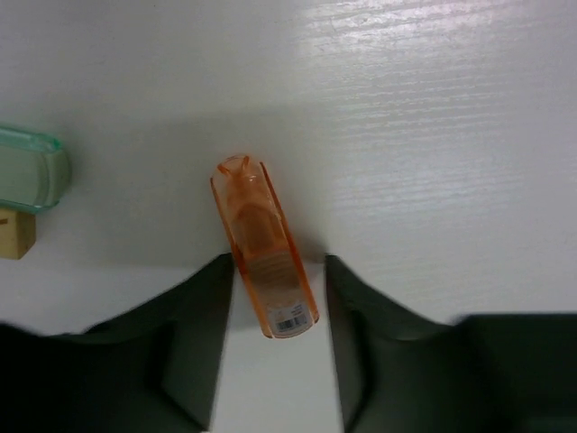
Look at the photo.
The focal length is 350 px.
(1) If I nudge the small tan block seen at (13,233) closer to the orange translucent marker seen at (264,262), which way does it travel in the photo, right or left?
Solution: right
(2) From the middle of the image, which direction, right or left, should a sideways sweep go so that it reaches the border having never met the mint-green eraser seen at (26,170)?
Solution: right
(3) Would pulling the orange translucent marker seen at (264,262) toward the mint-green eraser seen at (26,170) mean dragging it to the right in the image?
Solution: no
